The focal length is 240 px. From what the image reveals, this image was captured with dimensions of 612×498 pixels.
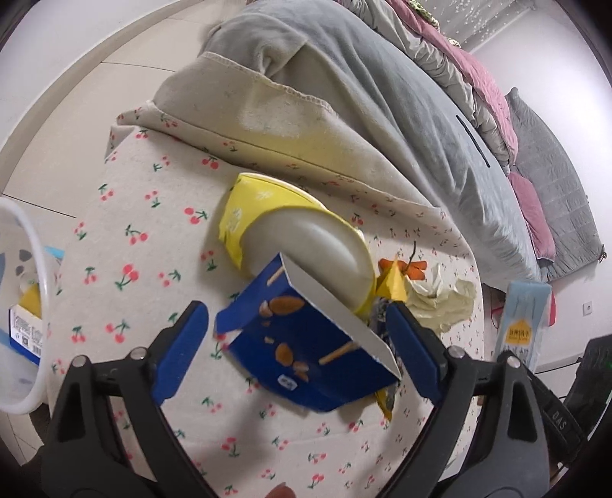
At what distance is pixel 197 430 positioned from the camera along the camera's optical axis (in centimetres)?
10.6

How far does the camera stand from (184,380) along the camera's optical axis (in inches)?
4.58

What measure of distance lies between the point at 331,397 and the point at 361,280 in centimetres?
8.1

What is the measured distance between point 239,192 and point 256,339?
0.09m

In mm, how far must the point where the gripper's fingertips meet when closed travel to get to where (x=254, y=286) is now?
25

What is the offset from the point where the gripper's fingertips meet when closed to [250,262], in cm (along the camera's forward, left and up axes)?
(0.8, 2.7, 2.3)

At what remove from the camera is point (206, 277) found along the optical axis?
14.7 centimetres

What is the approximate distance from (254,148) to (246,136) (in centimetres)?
1.2

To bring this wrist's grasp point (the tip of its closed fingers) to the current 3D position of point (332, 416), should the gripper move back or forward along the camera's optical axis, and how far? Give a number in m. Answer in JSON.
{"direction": "forward", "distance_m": 0.022}

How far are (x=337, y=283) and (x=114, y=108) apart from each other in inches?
28.98

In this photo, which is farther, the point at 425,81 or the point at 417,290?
the point at 425,81

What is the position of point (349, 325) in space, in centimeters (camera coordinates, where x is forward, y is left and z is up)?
(11.6, -2.8, -4.3)

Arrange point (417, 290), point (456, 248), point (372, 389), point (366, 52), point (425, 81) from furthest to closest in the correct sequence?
point (425, 81), point (456, 248), point (417, 290), point (366, 52), point (372, 389)

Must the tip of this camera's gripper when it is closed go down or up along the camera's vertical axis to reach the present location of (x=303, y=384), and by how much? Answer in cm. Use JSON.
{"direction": "down", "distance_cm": 5.3}

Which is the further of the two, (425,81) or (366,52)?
(425,81)

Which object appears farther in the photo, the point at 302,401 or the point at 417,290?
the point at 417,290

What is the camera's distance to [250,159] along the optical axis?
0.18 m

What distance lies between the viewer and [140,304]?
119 mm

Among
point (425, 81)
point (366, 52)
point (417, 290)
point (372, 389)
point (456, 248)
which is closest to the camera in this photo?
point (372, 389)

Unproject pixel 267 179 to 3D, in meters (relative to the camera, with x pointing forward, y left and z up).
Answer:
(0.165, 0.021, 0.045)

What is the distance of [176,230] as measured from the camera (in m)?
0.15

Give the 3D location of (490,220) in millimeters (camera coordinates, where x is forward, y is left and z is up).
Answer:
(302, -333, 38)

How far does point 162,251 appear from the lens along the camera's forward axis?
0.14m

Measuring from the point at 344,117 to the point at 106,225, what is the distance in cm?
18.7

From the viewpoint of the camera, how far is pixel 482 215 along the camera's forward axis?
287 mm

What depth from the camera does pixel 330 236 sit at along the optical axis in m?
0.12

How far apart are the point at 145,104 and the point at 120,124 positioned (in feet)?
0.13
